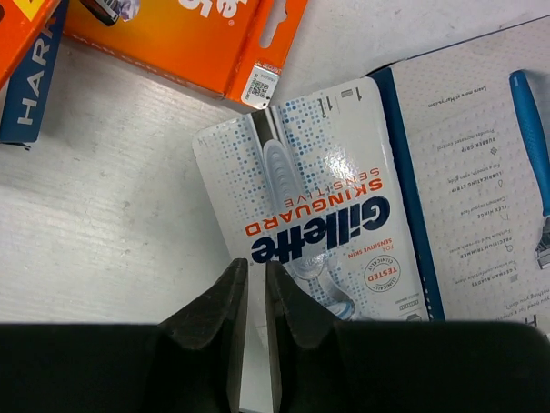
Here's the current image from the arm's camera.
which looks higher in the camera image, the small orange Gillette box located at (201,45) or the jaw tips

the small orange Gillette box located at (201,45)

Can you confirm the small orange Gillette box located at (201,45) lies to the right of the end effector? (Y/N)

N

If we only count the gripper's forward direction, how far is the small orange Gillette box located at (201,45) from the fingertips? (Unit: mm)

93 millimeters

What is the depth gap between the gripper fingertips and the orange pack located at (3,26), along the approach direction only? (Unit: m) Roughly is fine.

0.04 meters

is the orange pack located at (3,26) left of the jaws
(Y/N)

Y

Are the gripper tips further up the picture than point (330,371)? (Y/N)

Y

